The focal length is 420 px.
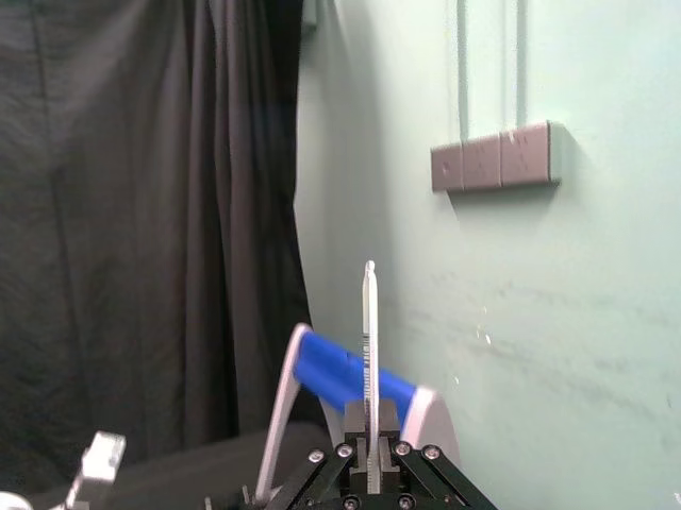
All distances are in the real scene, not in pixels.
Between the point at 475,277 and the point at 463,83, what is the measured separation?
1.249ft

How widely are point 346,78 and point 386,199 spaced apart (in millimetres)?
394

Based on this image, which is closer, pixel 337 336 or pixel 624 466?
pixel 624 466

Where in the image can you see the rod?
[369,339]

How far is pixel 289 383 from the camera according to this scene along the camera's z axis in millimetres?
626

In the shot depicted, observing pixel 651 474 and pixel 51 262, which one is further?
pixel 51 262

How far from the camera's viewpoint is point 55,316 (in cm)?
117.1

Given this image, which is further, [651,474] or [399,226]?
[399,226]

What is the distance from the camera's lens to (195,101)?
110.1 centimetres

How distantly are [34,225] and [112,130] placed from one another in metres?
0.340

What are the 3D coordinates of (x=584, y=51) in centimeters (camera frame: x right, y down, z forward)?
(35.0, -30.8, 60.6)

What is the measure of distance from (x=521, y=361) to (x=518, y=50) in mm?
538

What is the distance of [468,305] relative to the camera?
0.847 metres

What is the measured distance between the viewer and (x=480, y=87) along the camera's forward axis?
77.5 centimetres

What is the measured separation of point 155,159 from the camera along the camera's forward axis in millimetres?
1185

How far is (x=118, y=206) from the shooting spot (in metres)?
1.180

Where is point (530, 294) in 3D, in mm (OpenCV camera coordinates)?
(320, 57, 719)

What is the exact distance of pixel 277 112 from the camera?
1.098 meters
